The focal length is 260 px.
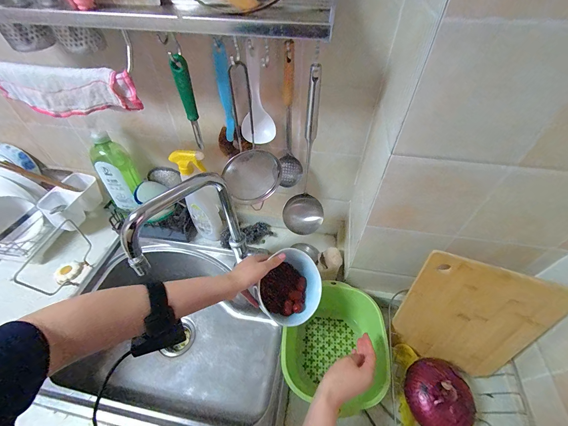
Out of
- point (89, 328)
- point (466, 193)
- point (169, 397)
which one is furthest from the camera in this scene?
point (169, 397)

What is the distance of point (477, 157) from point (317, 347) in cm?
47.4

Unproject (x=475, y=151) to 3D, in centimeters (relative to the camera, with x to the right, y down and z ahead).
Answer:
(23.8, -7.7, 32.3)

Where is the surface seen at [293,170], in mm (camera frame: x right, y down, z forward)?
(22, -101, 612)

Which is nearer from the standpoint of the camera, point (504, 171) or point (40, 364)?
point (40, 364)

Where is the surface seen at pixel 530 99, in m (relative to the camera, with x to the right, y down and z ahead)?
(0.258, -0.119, 0.272)

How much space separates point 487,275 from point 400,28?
16.31 inches

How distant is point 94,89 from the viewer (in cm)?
41.5

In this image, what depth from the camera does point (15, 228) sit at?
0.66 metres

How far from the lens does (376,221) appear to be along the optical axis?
45.1cm

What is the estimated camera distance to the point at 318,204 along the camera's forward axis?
0.59 metres

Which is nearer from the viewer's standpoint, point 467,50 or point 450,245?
point 467,50

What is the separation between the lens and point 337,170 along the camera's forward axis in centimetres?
64.1

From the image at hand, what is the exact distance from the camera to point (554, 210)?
373 mm

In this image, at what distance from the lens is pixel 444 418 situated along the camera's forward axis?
44.0cm

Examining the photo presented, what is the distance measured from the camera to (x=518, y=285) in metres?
0.40

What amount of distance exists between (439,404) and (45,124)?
113.7 centimetres

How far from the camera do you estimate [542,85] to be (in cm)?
26.1

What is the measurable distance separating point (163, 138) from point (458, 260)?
696mm

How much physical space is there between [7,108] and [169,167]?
0.46 meters

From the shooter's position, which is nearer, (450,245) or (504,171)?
(504,171)

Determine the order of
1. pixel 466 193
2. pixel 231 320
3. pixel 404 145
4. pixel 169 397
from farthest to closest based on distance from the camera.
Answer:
pixel 231 320
pixel 169 397
pixel 466 193
pixel 404 145

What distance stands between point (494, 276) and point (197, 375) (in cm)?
74.6
